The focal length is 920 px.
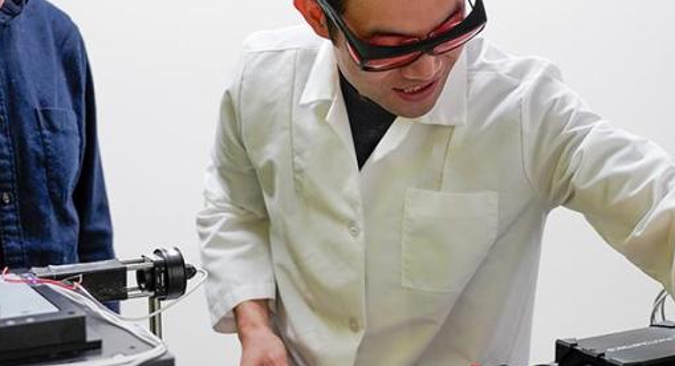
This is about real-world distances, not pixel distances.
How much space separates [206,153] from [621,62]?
1457 millimetres

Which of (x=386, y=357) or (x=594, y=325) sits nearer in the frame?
(x=386, y=357)

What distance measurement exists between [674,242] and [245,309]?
0.69 m

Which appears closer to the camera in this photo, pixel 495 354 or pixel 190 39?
pixel 495 354

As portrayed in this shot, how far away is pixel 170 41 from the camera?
8.13ft

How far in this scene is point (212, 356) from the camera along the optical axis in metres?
2.60

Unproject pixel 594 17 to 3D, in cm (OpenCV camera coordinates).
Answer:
(84, -54, 303)

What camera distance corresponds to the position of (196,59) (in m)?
2.52

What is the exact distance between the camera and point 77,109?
1.58m

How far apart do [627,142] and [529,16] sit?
1696 mm

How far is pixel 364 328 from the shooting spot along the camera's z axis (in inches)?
57.7

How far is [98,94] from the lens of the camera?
2412 millimetres

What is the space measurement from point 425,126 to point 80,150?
1.93 ft

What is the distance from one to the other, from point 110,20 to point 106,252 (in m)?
0.95

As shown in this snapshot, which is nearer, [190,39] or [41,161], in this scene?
[41,161]

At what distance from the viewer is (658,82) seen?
317 cm

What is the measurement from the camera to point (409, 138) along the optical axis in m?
1.46

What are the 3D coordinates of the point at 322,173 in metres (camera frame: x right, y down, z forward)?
(-0.02, -0.02, 1.49)

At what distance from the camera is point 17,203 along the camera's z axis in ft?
4.58

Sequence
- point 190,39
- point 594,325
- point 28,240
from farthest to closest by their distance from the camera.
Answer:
point 594,325 > point 190,39 > point 28,240

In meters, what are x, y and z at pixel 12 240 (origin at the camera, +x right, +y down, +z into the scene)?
(-0.50, 0.09, 1.38)

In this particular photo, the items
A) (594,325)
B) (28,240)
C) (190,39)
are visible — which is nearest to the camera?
(28,240)

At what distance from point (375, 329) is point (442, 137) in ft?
1.07
